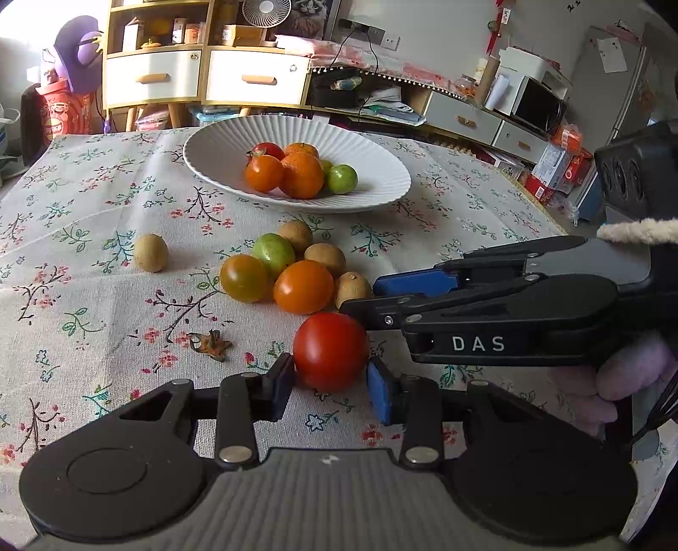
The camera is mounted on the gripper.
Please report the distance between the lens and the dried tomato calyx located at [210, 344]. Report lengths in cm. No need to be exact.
16cm

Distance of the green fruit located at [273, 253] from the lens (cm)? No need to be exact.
20cm

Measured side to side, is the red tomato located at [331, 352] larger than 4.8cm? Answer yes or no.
No

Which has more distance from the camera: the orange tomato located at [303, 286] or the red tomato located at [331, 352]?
The orange tomato

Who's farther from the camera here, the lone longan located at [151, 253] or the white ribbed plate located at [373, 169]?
The white ribbed plate

